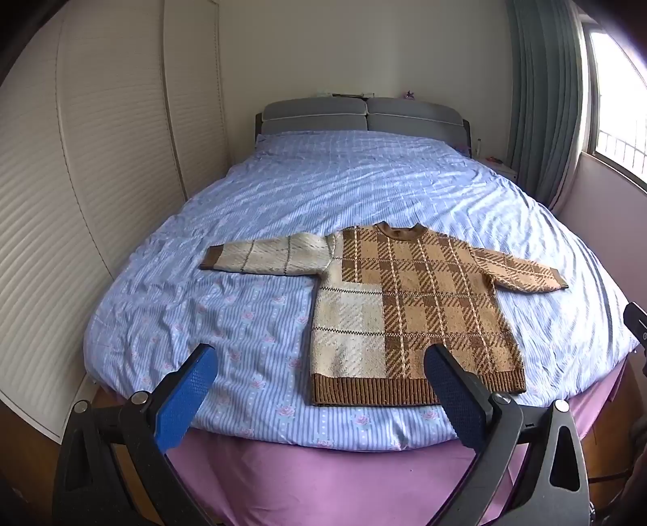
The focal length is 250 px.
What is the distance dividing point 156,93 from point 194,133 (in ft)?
1.89

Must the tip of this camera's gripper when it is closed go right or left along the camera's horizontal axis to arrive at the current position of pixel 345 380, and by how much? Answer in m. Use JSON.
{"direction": "right", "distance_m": 0.039}

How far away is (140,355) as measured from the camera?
0.40 metres

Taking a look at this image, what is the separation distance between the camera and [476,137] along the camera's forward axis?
1.88 metres

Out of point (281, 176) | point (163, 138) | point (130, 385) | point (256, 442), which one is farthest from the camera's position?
point (163, 138)

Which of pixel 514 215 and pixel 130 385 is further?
pixel 514 215

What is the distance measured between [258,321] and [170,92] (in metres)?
1.86

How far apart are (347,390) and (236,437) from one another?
17.7 cm

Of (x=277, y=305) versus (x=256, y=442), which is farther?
(x=277, y=305)

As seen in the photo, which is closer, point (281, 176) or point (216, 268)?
point (216, 268)

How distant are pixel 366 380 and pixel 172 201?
177.3 cm

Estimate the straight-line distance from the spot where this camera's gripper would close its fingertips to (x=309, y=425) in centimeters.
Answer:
23.0

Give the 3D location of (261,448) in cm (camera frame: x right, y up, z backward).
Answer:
(-7.9, -23.1, -26.6)

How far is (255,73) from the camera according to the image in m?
1.76

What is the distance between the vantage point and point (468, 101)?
1671 mm

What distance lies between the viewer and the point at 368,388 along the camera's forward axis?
339mm

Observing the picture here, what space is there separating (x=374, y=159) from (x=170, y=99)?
1.52 metres

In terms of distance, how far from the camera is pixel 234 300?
485 millimetres

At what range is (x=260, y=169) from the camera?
1.22 meters

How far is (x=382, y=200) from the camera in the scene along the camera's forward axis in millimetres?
768

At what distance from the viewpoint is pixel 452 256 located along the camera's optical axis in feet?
1.77

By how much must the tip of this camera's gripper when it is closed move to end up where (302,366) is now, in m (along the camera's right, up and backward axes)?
(-0.027, -0.109, -0.241)

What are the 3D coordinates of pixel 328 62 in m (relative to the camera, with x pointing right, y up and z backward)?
(0.076, 1.964, -1.670)

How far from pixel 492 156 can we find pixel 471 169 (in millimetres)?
1251

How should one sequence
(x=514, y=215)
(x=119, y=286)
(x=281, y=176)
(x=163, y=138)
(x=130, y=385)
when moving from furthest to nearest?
(x=163, y=138) → (x=281, y=176) → (x=514, y=215) → (x=119, y=286) → (x=130, y=385)

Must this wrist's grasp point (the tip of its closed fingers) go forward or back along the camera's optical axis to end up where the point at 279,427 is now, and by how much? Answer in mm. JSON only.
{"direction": "forward", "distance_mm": 153}

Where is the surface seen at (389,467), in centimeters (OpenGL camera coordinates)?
(9.3, -25.9, -25.3)
